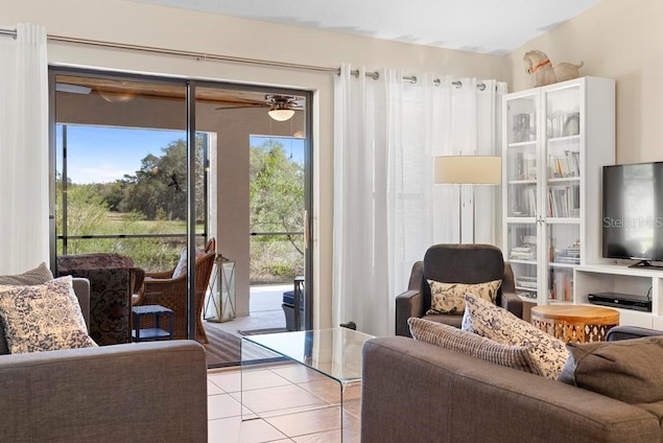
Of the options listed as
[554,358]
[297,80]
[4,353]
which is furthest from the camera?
[297,80]

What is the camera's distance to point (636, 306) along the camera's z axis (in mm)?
4771

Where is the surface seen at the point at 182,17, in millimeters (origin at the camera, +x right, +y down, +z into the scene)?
(-1027, -1404, 4739)

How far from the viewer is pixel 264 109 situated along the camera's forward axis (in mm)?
5227

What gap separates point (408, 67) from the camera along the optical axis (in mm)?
5720

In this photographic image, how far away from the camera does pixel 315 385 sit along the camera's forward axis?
4444 millimetres

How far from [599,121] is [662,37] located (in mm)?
717

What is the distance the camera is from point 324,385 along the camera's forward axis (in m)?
4.45

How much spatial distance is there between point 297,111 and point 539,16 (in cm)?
205

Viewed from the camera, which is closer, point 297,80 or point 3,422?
point 3,422

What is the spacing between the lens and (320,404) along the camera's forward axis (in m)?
4.00

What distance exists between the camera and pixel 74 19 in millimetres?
4429

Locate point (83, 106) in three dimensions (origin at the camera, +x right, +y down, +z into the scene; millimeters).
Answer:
(-1668, -774, 4624)

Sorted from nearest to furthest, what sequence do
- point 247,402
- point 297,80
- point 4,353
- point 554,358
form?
point 554,358 → point 4,353 → point 247,402 → point 297,80

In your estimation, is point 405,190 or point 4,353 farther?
point 405,190

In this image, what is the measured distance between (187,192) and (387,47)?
2.03 meters

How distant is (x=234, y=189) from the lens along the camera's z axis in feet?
16.8

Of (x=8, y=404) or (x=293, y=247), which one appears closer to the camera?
(x=8, y=404)

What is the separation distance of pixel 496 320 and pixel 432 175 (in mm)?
3475

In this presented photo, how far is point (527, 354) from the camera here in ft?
6.63

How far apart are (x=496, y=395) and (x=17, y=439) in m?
1.49

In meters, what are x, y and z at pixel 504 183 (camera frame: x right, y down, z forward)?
(1.48, -0.32, 5.87)

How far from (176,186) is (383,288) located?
1.77 meters
